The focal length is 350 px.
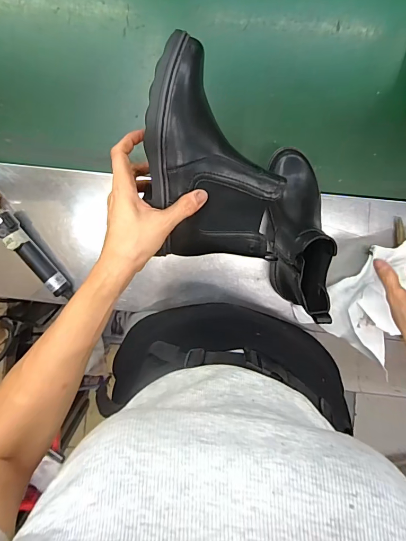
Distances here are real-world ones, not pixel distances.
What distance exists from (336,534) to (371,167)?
1.820 feet

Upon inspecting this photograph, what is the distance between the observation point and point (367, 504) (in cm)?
23.9

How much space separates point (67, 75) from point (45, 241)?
0.314 meters

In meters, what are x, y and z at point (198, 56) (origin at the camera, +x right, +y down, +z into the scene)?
(-0.005, -0.227, 0.323)

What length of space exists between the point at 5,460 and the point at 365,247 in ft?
1.836

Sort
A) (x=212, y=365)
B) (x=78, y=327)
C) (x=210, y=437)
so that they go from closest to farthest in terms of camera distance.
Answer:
(x=210, y=437) < (x=78, y=327) < (x=212, y=365)

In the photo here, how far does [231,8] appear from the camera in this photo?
54.5 centimetres

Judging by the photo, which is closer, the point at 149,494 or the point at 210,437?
the point at 149,494

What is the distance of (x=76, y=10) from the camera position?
0.541 m

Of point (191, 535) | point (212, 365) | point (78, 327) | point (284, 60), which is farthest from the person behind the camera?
point (284, 60)

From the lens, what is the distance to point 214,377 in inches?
14.63

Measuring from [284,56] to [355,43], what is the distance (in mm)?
131

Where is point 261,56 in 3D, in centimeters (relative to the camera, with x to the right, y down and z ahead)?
(10.7, -39.3, 56.5)

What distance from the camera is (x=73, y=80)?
0.582 m

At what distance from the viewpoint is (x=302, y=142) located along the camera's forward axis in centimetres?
59.3

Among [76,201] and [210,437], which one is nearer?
[210,437]

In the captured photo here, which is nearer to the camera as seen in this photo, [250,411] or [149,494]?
[149,494]

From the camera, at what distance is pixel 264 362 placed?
1.322 ft

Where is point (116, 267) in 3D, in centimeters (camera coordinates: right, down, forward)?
(-8.0, -0.8, 32.0)

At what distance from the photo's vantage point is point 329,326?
24.43 inches

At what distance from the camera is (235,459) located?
0.248 metres

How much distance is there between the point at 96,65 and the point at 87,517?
0.640 meters

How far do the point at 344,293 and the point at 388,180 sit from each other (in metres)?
0.219
